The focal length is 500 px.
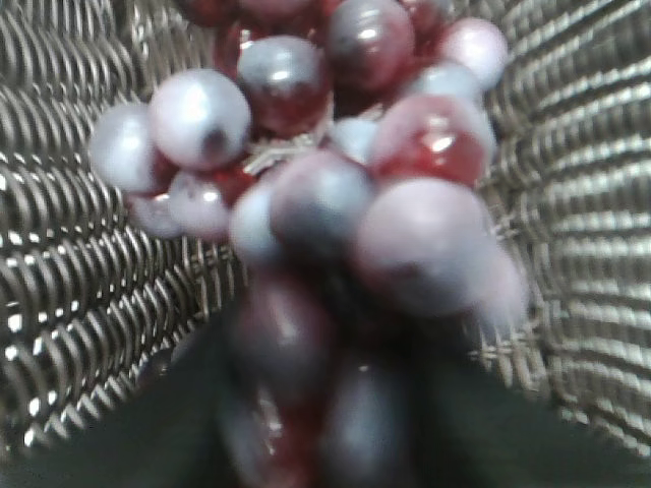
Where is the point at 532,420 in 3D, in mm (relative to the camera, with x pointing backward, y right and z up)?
(-68, 28, -26)

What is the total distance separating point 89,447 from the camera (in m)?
0.063

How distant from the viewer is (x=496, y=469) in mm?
71

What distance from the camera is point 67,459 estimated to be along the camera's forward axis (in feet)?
0.200

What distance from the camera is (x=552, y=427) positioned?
2.60 inches

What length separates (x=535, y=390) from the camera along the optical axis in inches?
3.00

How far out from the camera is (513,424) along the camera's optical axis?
2.68 inches

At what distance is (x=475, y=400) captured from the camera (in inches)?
3.15

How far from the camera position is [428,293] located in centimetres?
8.2

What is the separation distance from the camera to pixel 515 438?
0.216 ft

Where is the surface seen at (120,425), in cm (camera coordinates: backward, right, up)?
(-6.9, -2.9, -2.8)

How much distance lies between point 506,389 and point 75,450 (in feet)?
0.200

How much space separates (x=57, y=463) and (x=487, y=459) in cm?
5.8

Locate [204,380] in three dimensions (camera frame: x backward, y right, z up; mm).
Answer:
(-93, -23, -29)
